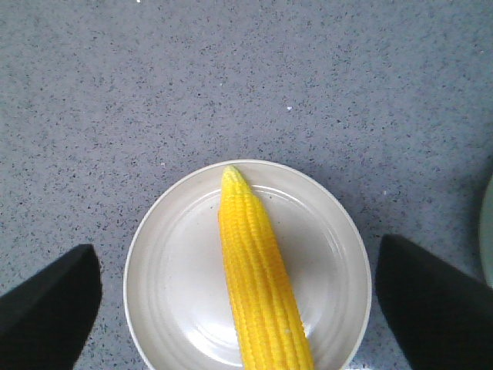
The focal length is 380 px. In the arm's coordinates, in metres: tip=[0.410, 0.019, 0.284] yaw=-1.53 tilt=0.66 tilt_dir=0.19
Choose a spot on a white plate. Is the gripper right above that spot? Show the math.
White plate: pixel (175, 293)
Going straight down, the gripper lands at: (258, 272)
Offset right in the picture ~ -0.072 m
Offset up in the picture ~ -0.017 m
Picture right, in the arm's axes = (cos(yaw), sin(yaw)) = (cos(-1.53), sin(-1.53)) = (0.041, -0.999)
Picture up, in the arm's axes = (-sin(yaw), cos(yaw)) = (0.999, 0.041)
Move = offset right * picture right + offset up * picture up = -0.072 * (0.041, -0.999) + (-0.017) * (0.999, 0.041) = (-0.020, 0.071) m
Target = tip + move = (0.410, 0.019) + (-0.020, 0.071) = (0.390, 0.090) m
Distance to move = sqrt((-0.020)**2 + 0.071**2) = 0.074 m
Lined up (within 0.02 m)? 0.074 >= 0.02, so no
